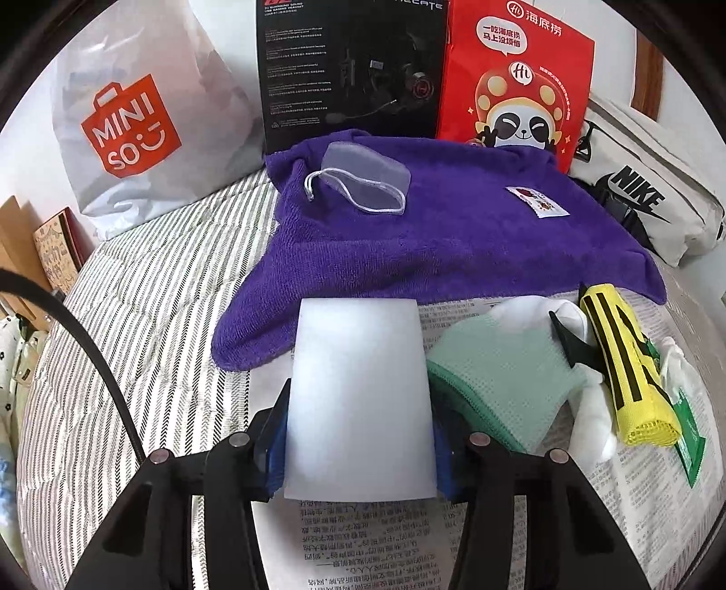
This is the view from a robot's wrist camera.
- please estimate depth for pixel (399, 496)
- 75 mm
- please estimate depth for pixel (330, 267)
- 129 mm
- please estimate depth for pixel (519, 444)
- 81 mm
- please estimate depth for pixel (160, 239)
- 209 mm
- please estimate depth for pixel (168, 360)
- 133 mm
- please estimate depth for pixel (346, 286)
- 135 mm
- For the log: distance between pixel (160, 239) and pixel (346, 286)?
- 205 mm
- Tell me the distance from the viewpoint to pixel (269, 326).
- 131 mm
